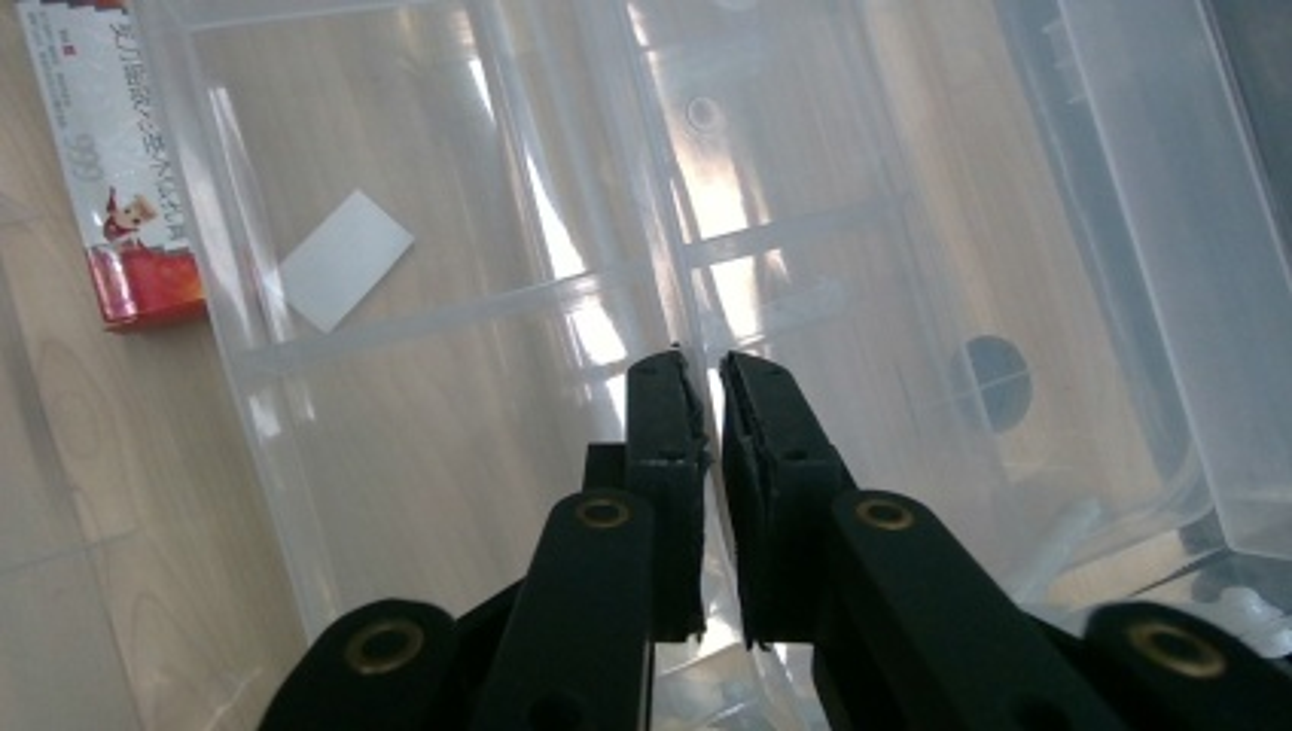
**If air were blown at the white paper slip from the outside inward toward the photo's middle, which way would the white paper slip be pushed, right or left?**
Right.

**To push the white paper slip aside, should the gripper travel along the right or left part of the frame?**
Left.

